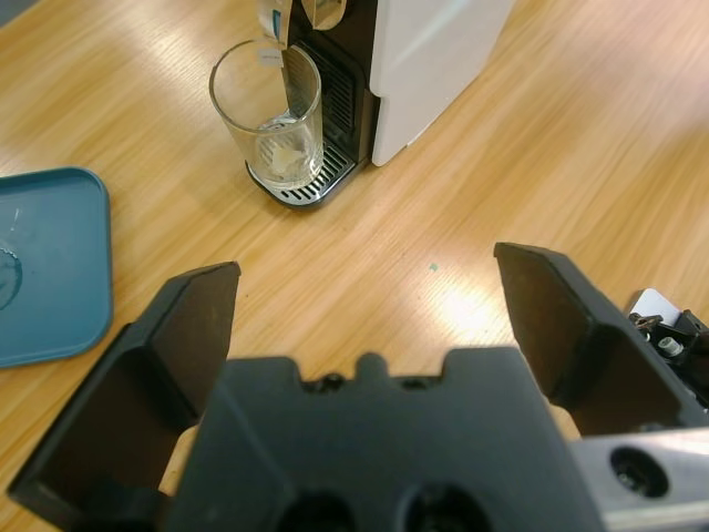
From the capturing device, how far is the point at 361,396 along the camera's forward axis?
0.170 ft

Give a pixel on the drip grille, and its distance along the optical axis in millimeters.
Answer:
(304, 196), 290 millimeters

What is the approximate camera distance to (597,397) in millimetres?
76

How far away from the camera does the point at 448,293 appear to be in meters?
0.308

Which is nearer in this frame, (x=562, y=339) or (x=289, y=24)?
(x=562, y=339)

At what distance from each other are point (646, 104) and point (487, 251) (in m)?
0.282

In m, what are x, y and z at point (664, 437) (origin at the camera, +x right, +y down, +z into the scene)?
(0.045, 0.022, 0.048)

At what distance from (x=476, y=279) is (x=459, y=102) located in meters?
0.197

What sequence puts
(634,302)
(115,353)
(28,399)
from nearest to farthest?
(115,353)
(28,399)
(634,302)

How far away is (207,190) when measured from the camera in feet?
1.017

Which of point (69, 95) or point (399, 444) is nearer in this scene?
point (399, 444)

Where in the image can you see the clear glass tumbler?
(268, 123)

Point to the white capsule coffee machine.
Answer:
(427, 57)

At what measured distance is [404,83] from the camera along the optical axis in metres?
0.233

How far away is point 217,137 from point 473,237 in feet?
0.885

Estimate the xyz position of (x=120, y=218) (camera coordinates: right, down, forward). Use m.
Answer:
(-0.220, -0.062, 0.298)

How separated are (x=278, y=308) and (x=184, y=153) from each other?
7.02 inches

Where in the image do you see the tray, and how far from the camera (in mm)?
(50,267), 280 mm

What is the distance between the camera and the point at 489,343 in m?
0.302

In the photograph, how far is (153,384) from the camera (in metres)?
0.076

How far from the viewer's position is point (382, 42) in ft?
0.593
